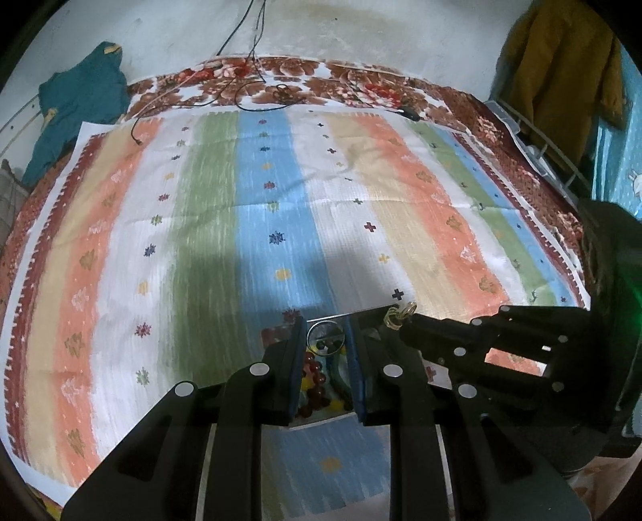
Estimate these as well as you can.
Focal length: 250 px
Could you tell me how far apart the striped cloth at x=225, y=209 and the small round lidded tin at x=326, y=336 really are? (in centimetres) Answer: 24.3 cm
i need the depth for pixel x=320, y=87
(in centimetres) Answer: 67.2 cm
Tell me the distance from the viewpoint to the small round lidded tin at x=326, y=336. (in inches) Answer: 10.2 in
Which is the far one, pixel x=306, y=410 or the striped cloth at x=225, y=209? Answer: The striped cloth at x=225, y=209
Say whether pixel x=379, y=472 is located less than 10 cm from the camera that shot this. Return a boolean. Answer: False
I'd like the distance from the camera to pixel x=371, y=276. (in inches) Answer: 13.0 in
